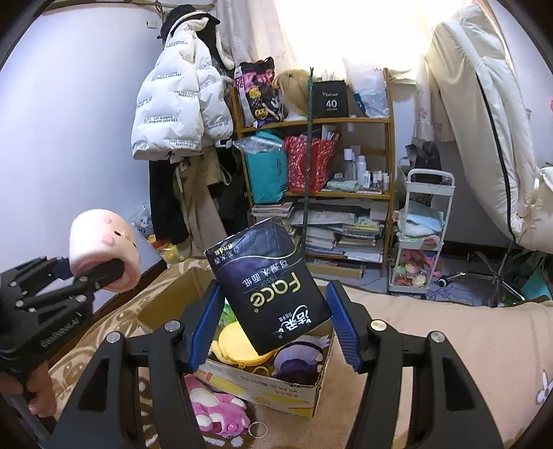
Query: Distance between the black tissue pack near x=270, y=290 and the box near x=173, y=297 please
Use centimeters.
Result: 25.5
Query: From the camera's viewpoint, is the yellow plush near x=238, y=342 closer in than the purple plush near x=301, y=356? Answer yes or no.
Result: No.
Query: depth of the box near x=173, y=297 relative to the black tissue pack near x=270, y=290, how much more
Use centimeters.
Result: 18.8
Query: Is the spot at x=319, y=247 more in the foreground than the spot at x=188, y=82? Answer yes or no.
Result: No.
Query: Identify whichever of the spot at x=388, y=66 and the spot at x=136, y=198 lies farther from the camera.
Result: spot at x=136, y=198
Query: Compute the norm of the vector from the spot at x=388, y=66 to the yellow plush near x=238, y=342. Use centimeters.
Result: 106.9
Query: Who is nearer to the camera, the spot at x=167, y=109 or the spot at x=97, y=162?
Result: spot at x=167, y=109
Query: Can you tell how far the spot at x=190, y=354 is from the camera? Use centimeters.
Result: 6.2
